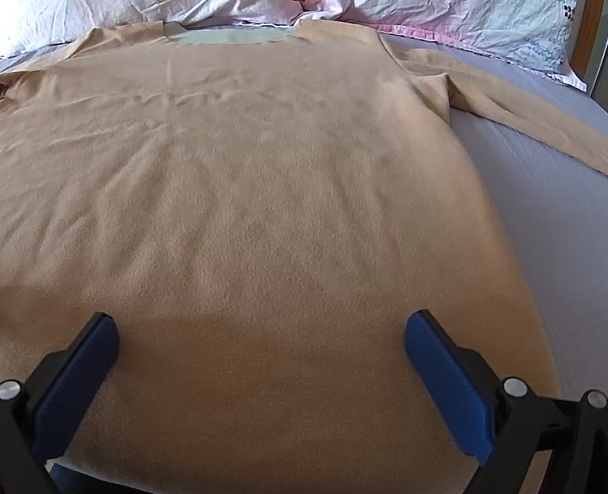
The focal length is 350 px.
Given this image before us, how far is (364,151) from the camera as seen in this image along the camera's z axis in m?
0.200

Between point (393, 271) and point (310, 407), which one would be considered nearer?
point (310, 407)

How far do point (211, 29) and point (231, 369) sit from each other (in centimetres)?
38.5

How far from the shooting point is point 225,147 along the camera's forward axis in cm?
19.0

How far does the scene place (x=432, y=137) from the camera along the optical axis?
8.58 inches

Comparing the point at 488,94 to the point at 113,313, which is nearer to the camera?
the point at 113,313

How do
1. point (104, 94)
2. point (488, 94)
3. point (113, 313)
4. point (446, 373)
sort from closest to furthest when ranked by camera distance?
point (446, 373), point (113, 313), point (104, 94), point (488, 94)

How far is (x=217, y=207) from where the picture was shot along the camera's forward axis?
0.161 m

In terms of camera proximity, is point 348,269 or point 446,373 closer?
point 446,373

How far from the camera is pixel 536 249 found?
0.547ft

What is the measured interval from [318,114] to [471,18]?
33.0 cm

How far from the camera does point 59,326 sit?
11.0 centimetres

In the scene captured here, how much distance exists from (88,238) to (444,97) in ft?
0.884

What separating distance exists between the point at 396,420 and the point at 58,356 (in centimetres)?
11.0

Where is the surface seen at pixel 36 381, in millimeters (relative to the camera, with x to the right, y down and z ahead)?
(-67, 37, 64)

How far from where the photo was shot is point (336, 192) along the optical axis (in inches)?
6.90

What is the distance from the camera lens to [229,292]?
0.133 metres

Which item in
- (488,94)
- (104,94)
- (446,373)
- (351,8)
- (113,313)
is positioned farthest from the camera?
(351,8)

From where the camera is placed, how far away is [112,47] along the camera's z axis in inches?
11.19

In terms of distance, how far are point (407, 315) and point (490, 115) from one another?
227mm

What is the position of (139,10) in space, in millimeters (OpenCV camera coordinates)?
(-201, -299, 323)

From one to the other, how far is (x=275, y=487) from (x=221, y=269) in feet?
0.289

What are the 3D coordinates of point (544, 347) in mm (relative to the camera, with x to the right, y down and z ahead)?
(114, 48, 128)
